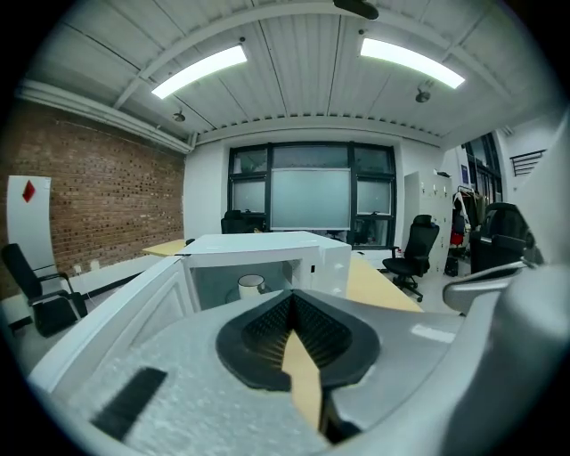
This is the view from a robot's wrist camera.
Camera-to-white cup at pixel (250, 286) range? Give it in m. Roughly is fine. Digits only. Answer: 0.3
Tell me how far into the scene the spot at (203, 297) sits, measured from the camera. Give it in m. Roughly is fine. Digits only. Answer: 0.3
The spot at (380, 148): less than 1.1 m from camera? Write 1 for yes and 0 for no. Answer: 0
